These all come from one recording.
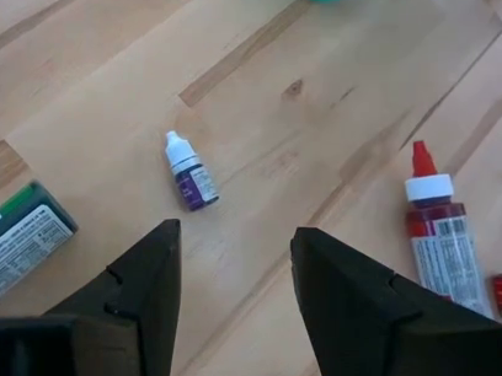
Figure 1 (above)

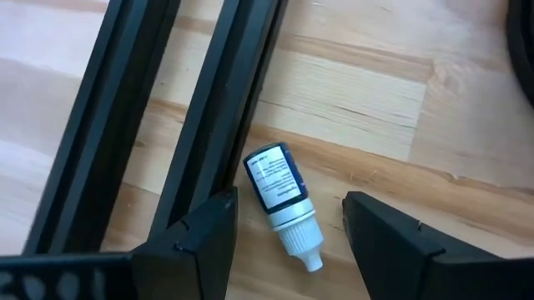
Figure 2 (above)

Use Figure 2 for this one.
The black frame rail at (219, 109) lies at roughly 11.0 centimetres from the camera.
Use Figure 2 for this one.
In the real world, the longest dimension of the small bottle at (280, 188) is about 5.1 centimetres.
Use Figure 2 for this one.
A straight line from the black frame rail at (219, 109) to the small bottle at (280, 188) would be 4.1 centimetres long.
